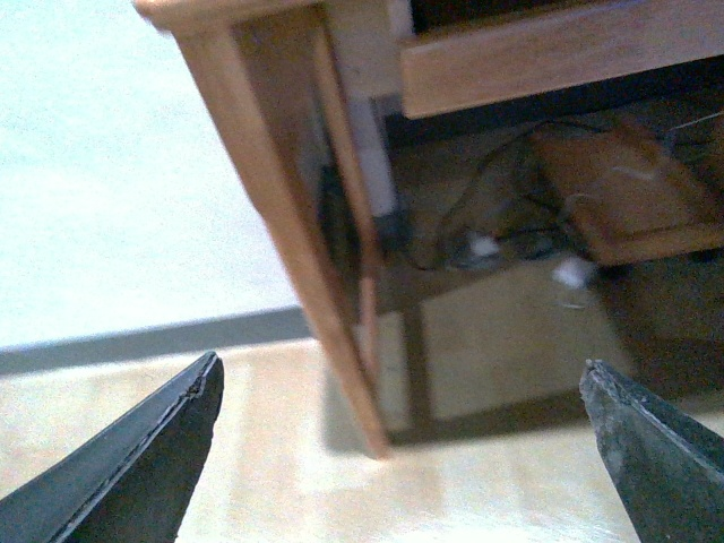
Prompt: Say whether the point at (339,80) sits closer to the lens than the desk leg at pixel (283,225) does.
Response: no

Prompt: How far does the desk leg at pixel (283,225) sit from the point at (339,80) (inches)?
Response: approx. 19.4 inches

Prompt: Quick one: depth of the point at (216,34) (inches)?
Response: approx. 10.6 inches

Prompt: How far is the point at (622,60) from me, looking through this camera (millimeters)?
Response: approx. 273 millimeters

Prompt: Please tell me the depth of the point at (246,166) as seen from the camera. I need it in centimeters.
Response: approx. 34.4 centimeters

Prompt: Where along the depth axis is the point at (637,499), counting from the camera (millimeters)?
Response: approx. 84 millimeters

